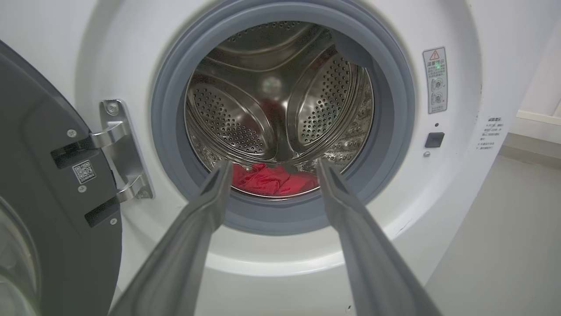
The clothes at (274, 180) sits 18.5 inches from the camera.
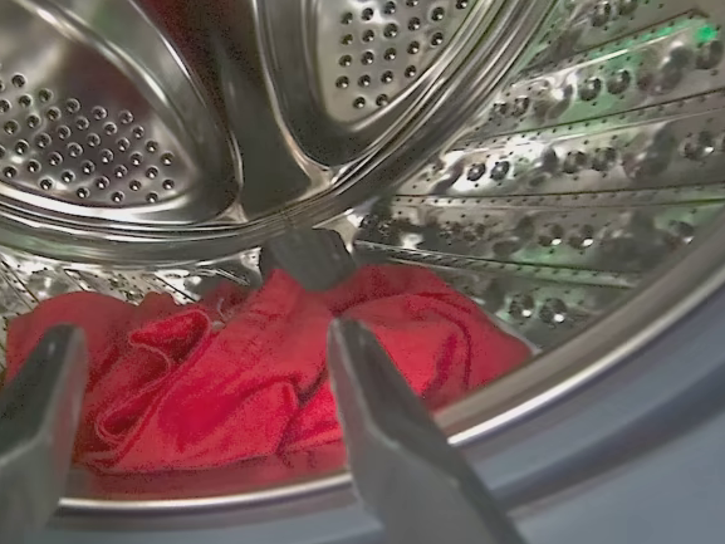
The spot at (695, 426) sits 8.0 inches from the camera.
